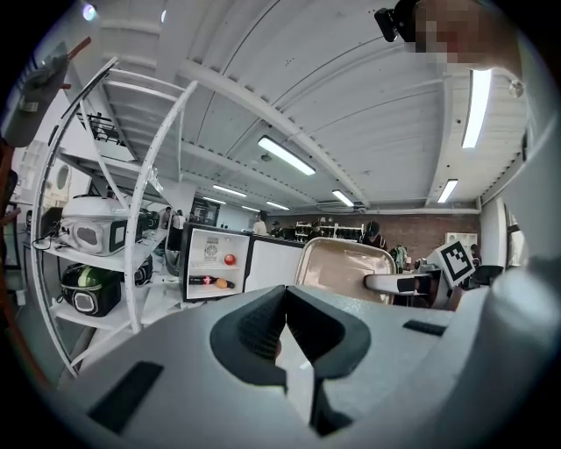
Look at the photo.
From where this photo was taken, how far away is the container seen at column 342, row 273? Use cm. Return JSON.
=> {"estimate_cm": 21.4}
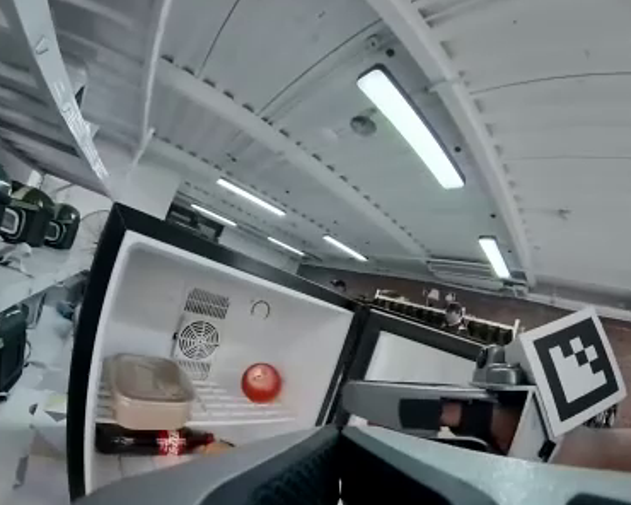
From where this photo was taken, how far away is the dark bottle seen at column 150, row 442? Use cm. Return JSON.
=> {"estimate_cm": 36.6}
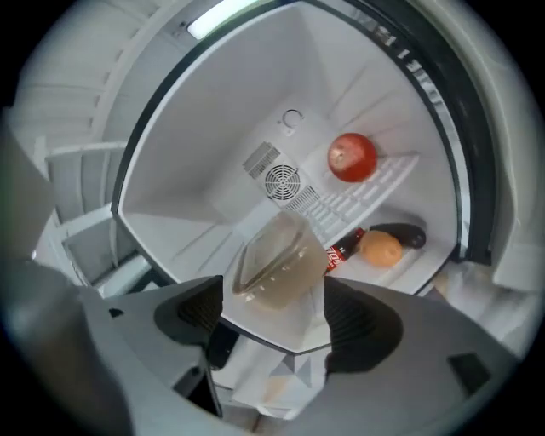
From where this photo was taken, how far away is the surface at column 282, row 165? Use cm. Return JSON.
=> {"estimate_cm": 28.2}
